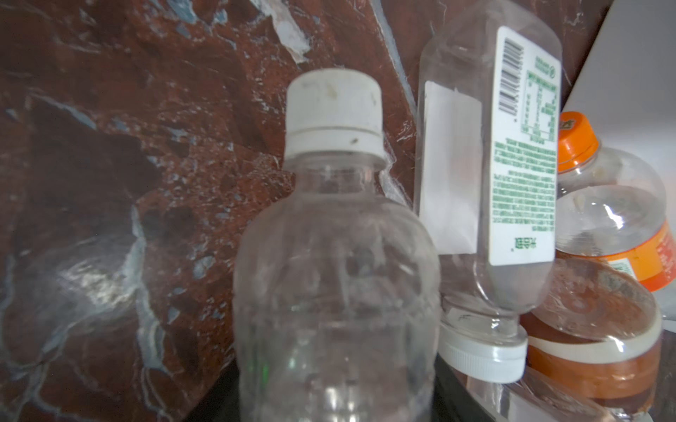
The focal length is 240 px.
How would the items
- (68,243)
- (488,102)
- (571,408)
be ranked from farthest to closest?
(571,408) → (488,102) → (68,243)

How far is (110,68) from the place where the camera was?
7.9cm

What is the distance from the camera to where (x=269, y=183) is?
101 millimetres

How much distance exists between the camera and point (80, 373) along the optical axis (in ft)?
0.26

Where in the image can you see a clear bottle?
[336,273]

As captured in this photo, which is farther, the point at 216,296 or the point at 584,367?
the point at 584,367

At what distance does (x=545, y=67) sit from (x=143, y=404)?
0.695 ft

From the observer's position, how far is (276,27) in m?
0.10

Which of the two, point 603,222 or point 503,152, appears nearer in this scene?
point 503,152

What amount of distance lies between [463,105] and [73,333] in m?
0.16

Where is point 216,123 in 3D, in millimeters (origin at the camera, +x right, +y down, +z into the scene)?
(-47, -32, 92)

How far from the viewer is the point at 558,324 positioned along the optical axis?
0.420 feet

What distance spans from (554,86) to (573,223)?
80mm

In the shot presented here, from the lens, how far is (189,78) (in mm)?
88

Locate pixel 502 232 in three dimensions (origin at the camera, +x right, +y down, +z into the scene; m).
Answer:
(0.070, 0.009, 0.100)

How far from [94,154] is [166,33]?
47 mm

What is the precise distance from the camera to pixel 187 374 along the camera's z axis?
90 mm

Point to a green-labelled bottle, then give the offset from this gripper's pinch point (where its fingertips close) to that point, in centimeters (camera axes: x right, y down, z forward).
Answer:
(512, 164), offset (7.8, -7.0, 1.0)

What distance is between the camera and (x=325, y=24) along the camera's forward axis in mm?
110
